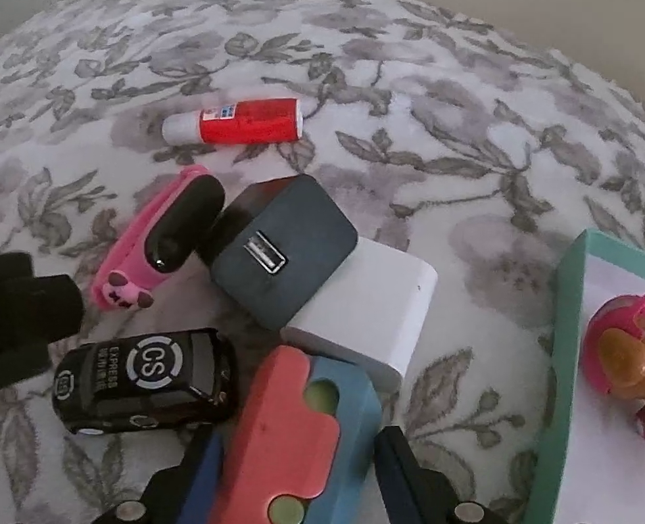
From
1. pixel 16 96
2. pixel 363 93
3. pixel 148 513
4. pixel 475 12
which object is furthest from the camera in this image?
pixel 475 12

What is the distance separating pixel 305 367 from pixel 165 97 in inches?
8.44

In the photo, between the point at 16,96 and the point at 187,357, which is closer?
the point at 187,357

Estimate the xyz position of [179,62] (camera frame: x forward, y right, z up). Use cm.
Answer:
(27.1, -10.5, 15.8)

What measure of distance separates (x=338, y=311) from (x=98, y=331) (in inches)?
3.95

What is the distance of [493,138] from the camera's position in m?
0.211

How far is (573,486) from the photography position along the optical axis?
0.109 metres

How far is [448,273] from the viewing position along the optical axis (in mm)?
162

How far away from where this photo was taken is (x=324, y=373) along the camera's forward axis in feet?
0.379

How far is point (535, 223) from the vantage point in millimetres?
177

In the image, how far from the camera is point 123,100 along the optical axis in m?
0.246

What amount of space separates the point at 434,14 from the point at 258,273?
0.341 meters

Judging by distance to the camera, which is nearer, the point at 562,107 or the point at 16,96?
the point at 562,107

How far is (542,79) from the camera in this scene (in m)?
0.262

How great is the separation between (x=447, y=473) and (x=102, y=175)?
0.220 metres

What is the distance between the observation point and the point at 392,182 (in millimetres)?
190

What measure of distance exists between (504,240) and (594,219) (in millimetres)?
64

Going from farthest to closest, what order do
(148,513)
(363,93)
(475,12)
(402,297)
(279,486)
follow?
(475,12)
(363,93)
(402,297)
(279,486)
(148,513)

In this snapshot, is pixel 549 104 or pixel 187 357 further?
pixel 549 104

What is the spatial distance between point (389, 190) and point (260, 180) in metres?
0.061

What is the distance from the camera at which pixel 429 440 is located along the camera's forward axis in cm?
12.5

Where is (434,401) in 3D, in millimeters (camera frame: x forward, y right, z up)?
(132, 40, -48)

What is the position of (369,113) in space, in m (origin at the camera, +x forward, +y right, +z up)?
(0.220, 0.027, 0.085)
